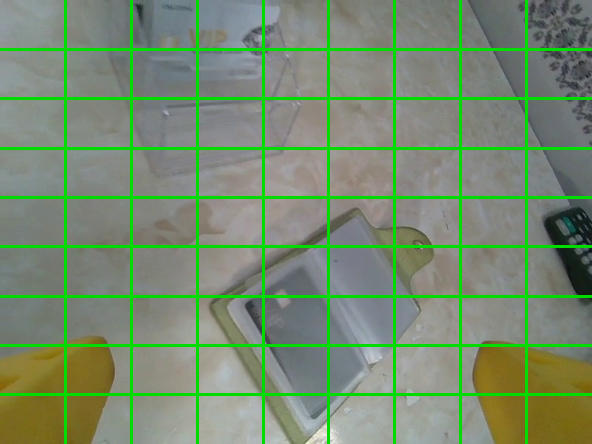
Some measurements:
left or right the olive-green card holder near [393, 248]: Right.
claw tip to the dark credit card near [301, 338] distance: 152 mm.
